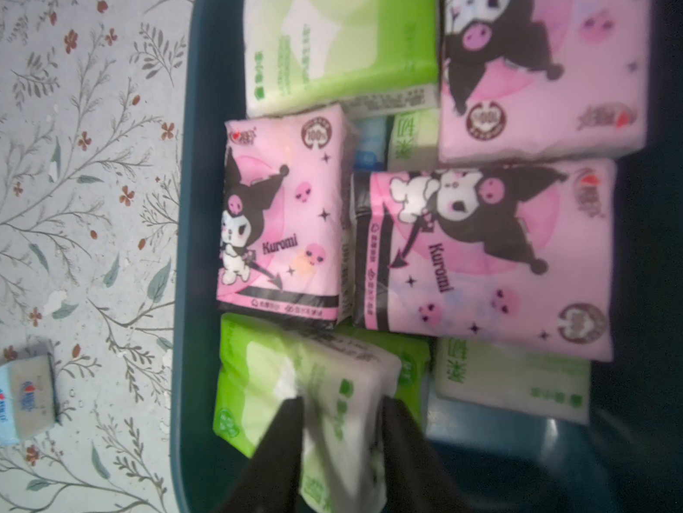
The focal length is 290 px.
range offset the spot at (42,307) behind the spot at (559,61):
15.7 centimetres.
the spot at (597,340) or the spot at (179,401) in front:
The spot at (597,340).
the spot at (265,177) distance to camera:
10.6 centimetres.
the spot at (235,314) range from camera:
11.7 centimetres.
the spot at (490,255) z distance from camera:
8.4 centimetres.
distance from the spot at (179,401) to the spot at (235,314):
3.5 centimetres.
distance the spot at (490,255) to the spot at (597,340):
3.3 centimetres.
